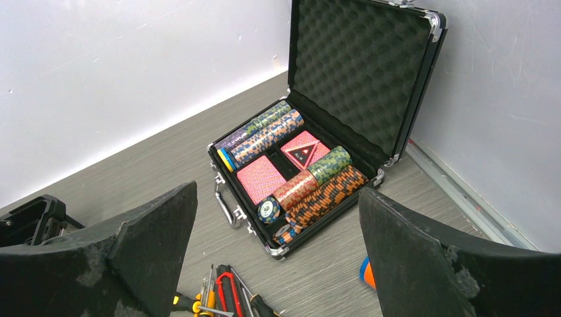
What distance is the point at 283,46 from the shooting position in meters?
0.745

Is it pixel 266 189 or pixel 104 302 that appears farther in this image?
pixel 266 189

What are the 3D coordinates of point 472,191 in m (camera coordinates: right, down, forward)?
(0.282, 0.048, 0.420)

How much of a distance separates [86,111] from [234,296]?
0.601 metres

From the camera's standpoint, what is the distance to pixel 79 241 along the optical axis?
0.243ft

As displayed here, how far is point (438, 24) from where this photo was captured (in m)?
0.308

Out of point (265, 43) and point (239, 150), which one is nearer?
point (239, 150)

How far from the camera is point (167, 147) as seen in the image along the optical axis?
2.311 ft

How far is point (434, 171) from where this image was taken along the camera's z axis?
0.453 meters

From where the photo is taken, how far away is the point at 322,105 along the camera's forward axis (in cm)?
54.6

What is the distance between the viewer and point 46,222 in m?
0.488

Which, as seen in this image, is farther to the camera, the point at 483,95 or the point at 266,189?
the point at 266,189

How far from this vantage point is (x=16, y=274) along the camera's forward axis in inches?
1.96

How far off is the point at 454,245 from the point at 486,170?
0.389 metres

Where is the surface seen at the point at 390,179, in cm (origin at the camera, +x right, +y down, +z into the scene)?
(17.3, 3.3, 45.4)

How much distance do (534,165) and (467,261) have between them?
0.347 metres

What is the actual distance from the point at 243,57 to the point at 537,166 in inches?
24.73
